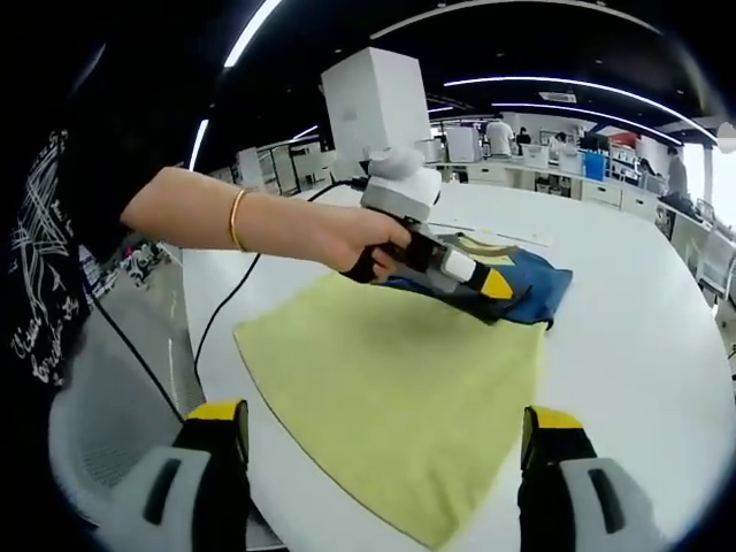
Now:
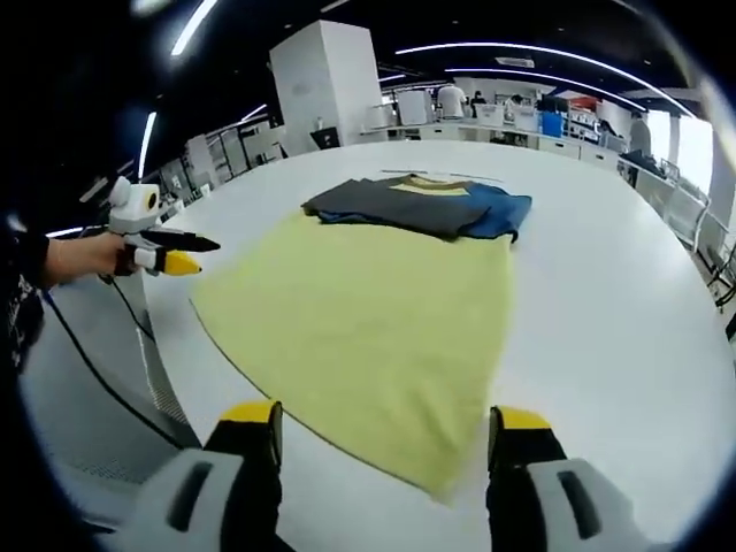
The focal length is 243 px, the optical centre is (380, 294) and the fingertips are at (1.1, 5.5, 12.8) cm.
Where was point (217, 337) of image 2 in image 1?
[258, 379]
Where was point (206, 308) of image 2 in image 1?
[248, 349]
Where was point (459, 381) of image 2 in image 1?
[472, 469]
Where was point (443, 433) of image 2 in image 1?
[450, 508]
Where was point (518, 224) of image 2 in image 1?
[555, 309]
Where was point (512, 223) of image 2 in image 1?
[550, 309]
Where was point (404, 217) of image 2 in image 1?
[448, 291]
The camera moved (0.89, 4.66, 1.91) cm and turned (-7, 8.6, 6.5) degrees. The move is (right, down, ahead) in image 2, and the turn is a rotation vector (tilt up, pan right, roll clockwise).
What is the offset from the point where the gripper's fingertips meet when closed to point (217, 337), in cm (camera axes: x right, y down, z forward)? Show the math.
Same point in image 1: (258, 379)
Lens distortion: too large to triangulate
Estimated depth: about 19.6 cm
Right of the camera: about -16.0 cm
Down from the camera: about 4.2 cm
Offset = (right, down, depth) - fingertips = (-16.0, 4.2, 19.6) - (1.1, 5.5, 12.8) = (-17.1, -1.3, 6.8) cm
Is that point where the fingertips would close? no
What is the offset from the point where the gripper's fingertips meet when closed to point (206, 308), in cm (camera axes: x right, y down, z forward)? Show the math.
Same point in image 1: (248, 349)
Lens distortion: too large to triangulate
Estimated depth: about 23.6 cm
Right of the camera: about -20.9 cm
Down from the camera: about 1.7 cm
Offset = (right, down, depth) - fingertips = (-20.9, 1.7, 23.6) - (1.1, 5.5, 12.8) = (-22.0, -3.8, 10.8) cm
Is that point where the fingertips would close? no
